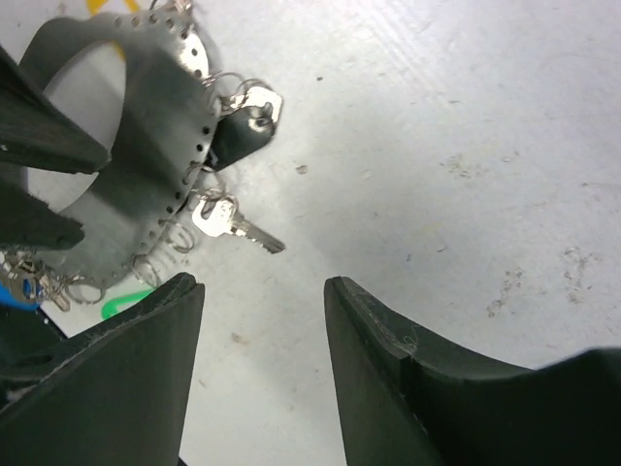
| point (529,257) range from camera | 0.22m |
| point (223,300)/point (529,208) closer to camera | Point (529,208) |
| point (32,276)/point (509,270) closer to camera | Point (509,270) |
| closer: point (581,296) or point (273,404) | Point (581,296) |
